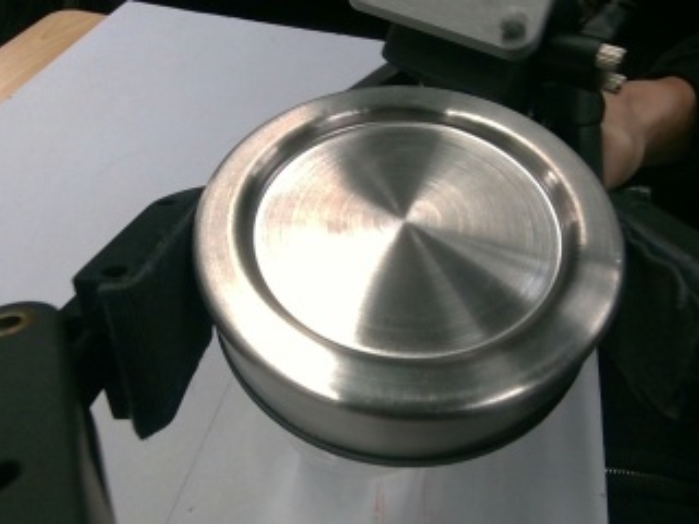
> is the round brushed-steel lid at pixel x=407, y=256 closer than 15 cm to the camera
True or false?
True
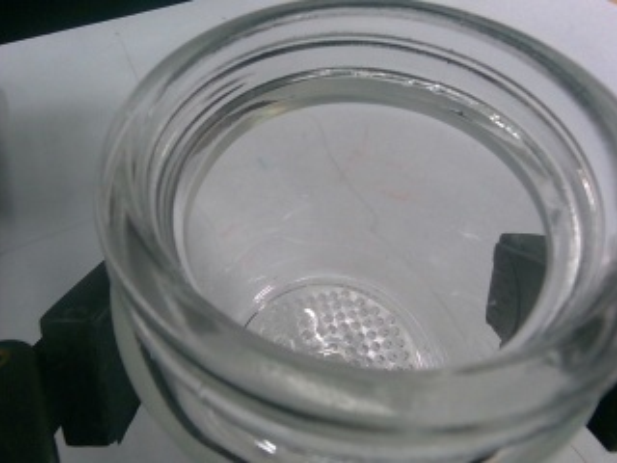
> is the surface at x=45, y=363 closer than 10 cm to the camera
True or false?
True
